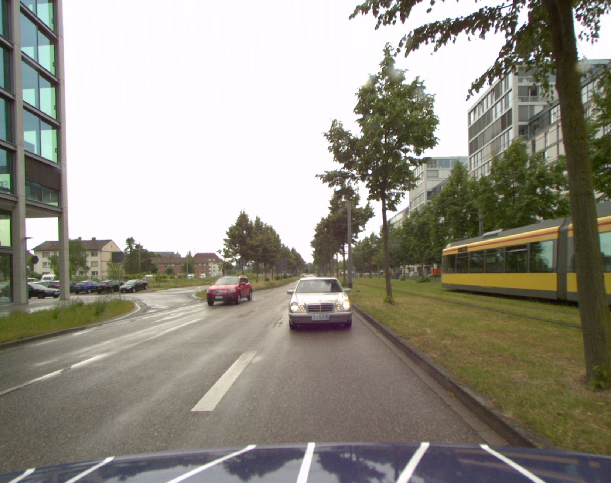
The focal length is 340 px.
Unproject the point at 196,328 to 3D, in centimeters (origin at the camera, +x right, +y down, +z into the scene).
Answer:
(-349, 282, 1072)

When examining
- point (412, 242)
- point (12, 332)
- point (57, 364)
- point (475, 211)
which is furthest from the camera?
point (412, 242)

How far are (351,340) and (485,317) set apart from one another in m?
5.05

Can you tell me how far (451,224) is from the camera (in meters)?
35.3

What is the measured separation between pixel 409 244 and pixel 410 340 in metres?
46.1

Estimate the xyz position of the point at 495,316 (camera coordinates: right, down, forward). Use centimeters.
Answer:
(611, 241, 1043)

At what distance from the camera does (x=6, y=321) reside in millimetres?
14007

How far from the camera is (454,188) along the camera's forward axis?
104ft

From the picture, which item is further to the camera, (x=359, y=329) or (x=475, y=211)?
(x=475, y=211)

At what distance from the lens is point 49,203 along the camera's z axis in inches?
1074

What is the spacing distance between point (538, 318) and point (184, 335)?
1047 centimetres

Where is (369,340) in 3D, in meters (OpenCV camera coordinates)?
(1.58, 2.42, 7.99)

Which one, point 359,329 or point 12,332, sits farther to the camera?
point 12,332

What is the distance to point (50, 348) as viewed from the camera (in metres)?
8.48

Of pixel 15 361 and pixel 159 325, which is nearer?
pixel 15 361

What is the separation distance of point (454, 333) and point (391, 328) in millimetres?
1489

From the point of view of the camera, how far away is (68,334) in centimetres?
1003

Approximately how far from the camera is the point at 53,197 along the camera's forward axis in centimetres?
2789

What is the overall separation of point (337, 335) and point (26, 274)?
2496cm

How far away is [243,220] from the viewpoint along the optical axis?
4398 centimetres

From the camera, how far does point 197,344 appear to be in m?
8.14

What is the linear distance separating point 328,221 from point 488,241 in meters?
17.0

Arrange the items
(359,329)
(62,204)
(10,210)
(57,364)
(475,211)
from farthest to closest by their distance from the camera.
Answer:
(475,211), (62,204), (10,210), (359,329), (57,364)
